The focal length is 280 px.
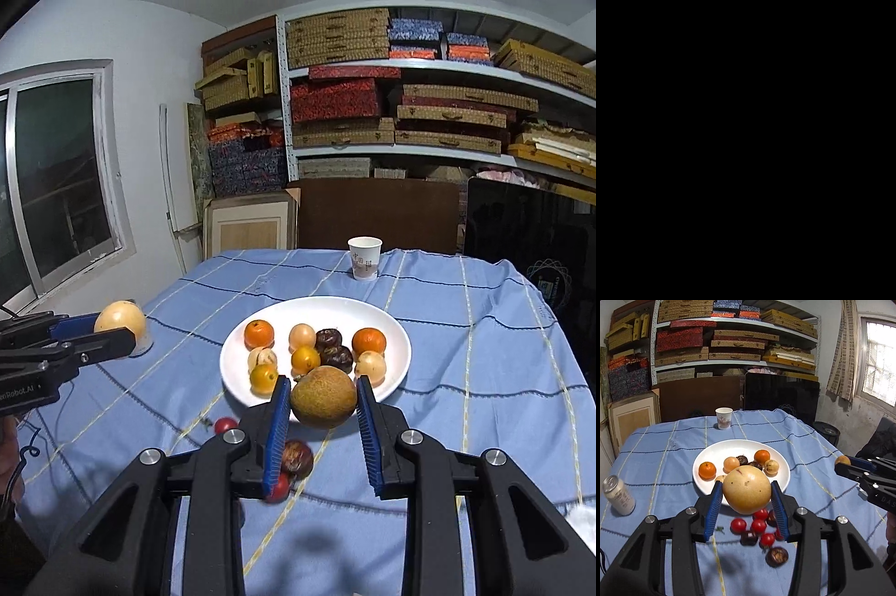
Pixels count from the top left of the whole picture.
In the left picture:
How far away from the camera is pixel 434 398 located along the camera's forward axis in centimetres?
29.3

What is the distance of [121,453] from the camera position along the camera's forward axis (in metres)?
0.269

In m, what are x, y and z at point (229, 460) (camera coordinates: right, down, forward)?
(-0.020, 0.045, 0.068)

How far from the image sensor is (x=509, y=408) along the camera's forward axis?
253 mm

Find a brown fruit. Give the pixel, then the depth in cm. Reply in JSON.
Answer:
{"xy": [323, 397], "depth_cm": 10.7}

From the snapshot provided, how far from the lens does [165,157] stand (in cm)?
139.7

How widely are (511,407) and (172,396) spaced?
0.457 meters

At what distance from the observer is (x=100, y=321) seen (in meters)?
0.159

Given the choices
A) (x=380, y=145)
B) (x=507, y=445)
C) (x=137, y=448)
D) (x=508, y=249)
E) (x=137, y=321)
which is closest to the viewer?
(x=137, y=321)

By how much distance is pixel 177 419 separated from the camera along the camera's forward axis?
32.1 cm

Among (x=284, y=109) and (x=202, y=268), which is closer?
(x=202, y=268)

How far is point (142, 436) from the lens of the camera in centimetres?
29.6

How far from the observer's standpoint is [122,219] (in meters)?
1.302

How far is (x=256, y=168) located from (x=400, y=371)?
1604 millimetres

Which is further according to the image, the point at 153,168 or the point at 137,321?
the point at 153,168

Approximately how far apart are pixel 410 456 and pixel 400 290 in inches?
20.72

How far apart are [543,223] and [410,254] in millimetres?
890

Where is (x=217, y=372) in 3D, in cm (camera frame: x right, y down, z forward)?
(-12.0, 10.9, 39.6)
